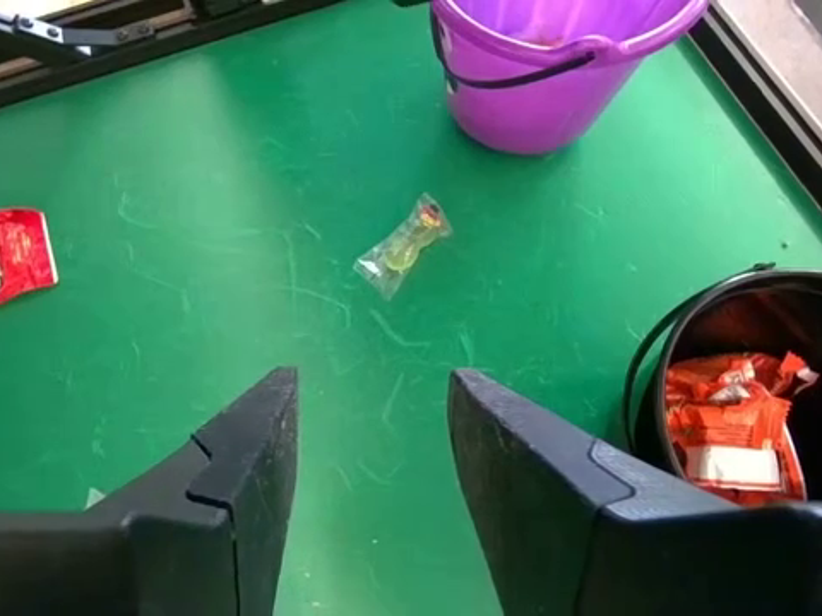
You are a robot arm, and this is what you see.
[request] Should you shift left or right to be lined up with the black cup @ (757,402)?
[reply] Right.
[request] I'm the arm. In my wrist camera, how far is the black cup @ (757,402) above or below where I'm pointing?
[reply] Down by 9.0 cm.
[request] How much more must the gripper move forward for its fingers to be level with the black cup @ (757,402)?
[reply] Around 15.1 cm.
